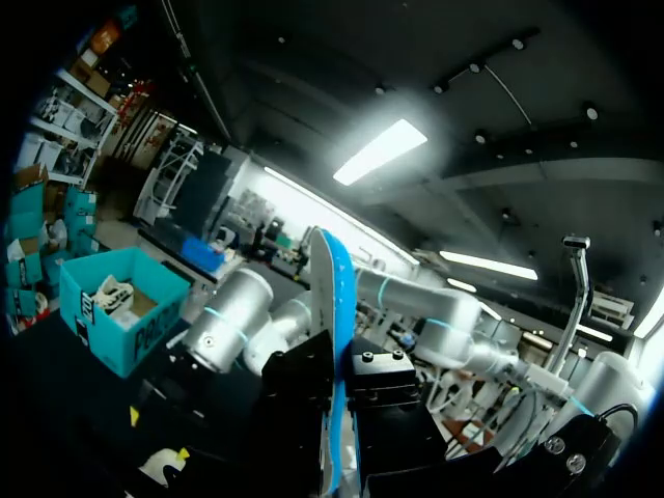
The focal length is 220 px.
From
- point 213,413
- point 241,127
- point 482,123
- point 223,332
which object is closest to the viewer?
point 223,332

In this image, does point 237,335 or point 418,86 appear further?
point 418,86

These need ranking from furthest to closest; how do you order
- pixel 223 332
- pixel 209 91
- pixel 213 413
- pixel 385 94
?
pixel 209 91
pixel 385 94
pixel 213 413
pixel 223 332

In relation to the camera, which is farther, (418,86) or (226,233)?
(226,233)

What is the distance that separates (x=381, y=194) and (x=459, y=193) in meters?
1.690

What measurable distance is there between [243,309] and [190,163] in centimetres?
484.0

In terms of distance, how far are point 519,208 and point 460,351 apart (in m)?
3.160

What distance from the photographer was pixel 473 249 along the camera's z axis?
4191 millimetres

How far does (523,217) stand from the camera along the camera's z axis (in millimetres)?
2403

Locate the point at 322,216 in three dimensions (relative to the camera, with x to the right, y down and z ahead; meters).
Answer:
(-0.368, -0.923, 5.143)

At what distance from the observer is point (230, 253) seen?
6.649ft

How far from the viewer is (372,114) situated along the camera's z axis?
2418 mm

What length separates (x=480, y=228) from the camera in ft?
10.613

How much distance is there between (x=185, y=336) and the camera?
0.283 metres

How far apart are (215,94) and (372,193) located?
154.95 inches

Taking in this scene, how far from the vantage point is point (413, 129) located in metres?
1.605

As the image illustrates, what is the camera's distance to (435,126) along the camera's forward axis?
2063mm

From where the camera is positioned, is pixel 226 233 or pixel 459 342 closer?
pixel 459 342

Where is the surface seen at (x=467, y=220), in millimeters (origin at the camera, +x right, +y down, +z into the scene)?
(2327, -626, 3422)

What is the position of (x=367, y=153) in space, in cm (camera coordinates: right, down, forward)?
(34.4, -117.2, 231.1)

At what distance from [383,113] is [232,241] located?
10.215ft

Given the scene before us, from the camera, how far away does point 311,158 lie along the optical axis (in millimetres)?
4458

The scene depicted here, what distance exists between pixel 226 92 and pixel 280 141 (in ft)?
5.721
